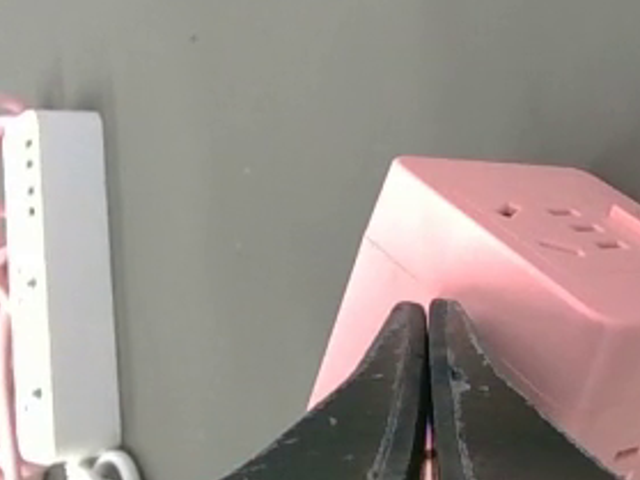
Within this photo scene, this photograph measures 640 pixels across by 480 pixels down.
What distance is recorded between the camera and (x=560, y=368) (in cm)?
13.5

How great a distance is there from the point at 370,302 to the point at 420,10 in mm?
109

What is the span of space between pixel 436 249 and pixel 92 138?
31.3 centimetres

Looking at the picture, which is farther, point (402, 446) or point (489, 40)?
point (489, 40)

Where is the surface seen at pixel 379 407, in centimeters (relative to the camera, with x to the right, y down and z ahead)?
(0.7, 1.8, 9.8)

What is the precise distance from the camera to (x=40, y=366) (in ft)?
1.39

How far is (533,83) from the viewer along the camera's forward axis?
0.701ft

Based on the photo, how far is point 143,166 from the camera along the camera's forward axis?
15.90 inches

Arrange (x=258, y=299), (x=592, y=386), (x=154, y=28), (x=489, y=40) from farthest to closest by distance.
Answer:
(x=154, y=28) → (x=258, y=299) → (x=489, y=40) → (x=592, y=386)

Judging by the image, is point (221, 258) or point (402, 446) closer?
point (402, 446)

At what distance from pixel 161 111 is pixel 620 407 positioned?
0.28 m

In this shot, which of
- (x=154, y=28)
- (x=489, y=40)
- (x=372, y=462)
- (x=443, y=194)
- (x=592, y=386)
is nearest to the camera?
(x=372, y=462)

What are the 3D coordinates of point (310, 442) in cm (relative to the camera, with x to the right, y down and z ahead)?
(-0.1, 2.0, 9.0)

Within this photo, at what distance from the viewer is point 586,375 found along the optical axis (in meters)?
0.13

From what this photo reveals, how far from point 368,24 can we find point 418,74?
1.15 inches

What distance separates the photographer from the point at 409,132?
0.25 m

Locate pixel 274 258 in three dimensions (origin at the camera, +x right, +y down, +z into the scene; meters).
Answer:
(-0.015, 0.006, 0.316)

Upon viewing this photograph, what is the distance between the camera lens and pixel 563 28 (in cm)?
20.5

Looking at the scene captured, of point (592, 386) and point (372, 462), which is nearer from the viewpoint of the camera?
point (372, 462)

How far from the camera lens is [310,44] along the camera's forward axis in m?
0.29

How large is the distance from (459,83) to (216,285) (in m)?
0.15

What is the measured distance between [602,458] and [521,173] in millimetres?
61

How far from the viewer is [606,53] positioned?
19.5cm
